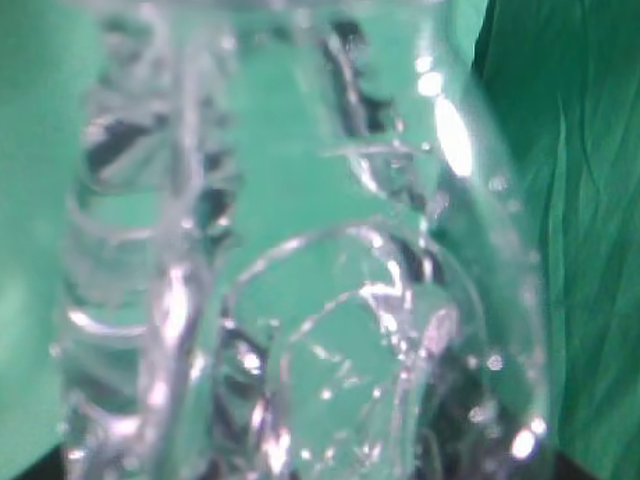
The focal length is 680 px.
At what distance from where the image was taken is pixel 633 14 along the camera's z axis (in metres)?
0.402

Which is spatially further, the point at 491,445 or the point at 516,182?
the point at 516,182

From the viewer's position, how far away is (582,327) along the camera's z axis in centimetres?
38.6

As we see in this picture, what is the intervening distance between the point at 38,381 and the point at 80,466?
0.104 meters

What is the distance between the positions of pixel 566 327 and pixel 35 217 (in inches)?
12.23

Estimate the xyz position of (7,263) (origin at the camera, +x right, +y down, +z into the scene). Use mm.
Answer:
(-71, 5, 155)

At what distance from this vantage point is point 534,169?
405 millimetres

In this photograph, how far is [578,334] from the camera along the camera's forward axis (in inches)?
15.19

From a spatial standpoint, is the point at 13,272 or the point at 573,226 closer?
the point at 13,272

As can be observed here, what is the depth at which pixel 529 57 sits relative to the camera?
0.421 metres

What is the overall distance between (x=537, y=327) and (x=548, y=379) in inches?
1.09

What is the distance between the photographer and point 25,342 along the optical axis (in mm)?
165

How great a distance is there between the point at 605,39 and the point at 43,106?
35.4 centimetres

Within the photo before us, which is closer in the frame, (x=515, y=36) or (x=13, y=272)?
(x=13, y=272)

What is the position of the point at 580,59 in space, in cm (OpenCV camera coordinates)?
(15.7, -10.9, 40.8)

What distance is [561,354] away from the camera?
0.387 metres

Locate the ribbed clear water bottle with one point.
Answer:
[302,285]

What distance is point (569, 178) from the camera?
1.304ft
